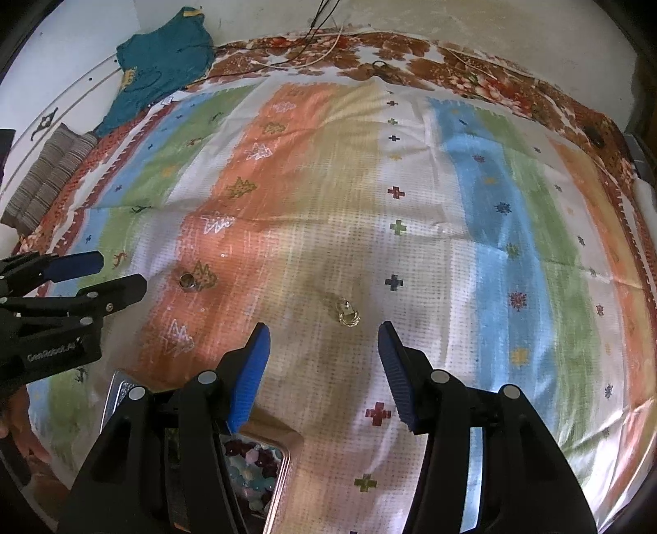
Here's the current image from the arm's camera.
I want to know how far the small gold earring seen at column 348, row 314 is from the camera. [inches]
Approximately 8.4 in.
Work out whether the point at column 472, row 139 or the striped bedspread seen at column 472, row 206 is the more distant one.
The point at column 472, row 139.
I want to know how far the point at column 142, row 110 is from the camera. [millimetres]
Approximately 489 mm.
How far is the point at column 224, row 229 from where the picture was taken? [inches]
Approximately 10.0 in.
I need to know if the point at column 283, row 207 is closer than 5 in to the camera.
No.
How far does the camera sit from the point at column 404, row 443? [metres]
Approximately 0.155 m.
